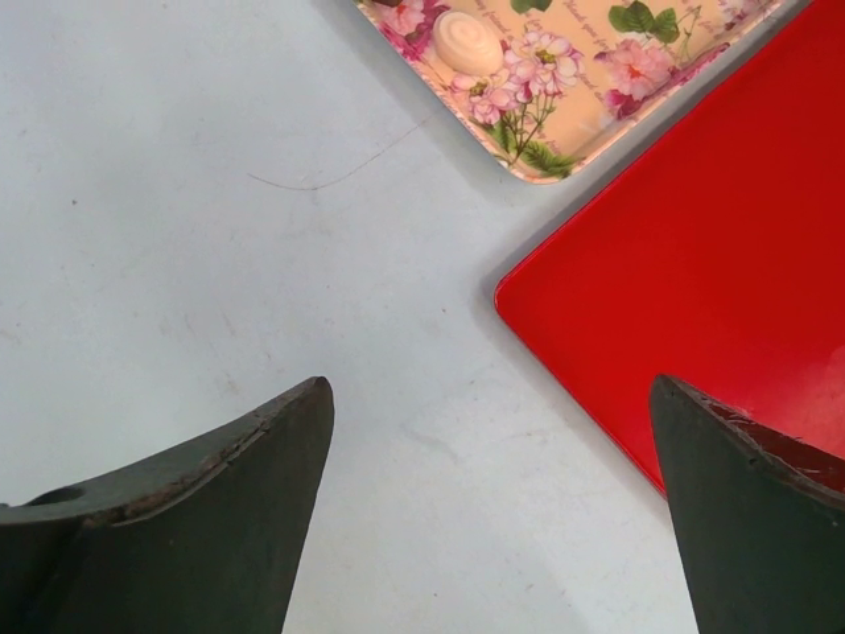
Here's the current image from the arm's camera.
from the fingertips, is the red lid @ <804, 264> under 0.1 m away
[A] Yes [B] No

[B]

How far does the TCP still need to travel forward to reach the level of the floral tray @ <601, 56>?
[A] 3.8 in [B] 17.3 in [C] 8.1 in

[C]

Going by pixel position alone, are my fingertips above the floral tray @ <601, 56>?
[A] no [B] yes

[A]

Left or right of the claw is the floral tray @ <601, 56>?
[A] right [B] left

[A]

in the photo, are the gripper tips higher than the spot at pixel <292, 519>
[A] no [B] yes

[B]

